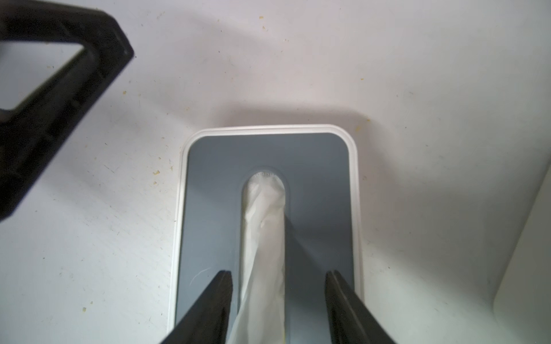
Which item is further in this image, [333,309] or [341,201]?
[341,201]

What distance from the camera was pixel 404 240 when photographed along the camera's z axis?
6.68 inches

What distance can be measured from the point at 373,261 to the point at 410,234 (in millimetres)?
39

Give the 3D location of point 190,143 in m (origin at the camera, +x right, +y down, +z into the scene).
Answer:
(-0.063, -0.018, 0.141)

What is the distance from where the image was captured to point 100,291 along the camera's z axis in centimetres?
19.6

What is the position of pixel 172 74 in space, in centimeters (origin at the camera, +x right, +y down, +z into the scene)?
(-11.9, -10.3, 22.2)

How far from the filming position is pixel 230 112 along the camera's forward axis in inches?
8.11

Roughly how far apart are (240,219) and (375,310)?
0.140 metres

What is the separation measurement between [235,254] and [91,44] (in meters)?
0.119

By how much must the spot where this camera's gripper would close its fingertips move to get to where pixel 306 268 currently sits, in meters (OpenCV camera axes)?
(0.018, 0.006, 0.025)

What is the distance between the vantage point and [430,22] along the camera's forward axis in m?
0.195

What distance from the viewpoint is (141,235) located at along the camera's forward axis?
19.9 centimetres

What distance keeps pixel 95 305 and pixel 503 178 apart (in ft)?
1.310

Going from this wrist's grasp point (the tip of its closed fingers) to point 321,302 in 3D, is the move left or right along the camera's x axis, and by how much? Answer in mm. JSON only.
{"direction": "right", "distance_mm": 27}

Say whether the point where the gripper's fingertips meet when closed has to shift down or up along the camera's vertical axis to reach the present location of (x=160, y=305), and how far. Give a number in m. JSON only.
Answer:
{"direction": "down", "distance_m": 0.072}

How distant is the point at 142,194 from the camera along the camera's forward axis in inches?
8.07

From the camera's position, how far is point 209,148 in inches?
5.47

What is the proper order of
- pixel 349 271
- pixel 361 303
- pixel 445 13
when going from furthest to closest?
pixel 445 13, pixel 349 271, pixel 361 303

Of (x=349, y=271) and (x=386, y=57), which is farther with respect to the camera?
(x=386, y=57)

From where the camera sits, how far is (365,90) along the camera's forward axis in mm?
192

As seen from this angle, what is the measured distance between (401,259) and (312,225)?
0.105 metres

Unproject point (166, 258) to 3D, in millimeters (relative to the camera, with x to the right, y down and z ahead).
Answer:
(-110, 82, 192)

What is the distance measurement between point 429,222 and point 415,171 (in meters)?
0.043

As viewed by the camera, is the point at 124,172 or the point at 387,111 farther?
the point at 124,172

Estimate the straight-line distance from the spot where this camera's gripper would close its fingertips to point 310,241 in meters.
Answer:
0.035

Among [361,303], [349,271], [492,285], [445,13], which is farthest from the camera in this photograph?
[445,13]

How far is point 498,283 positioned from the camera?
157mm
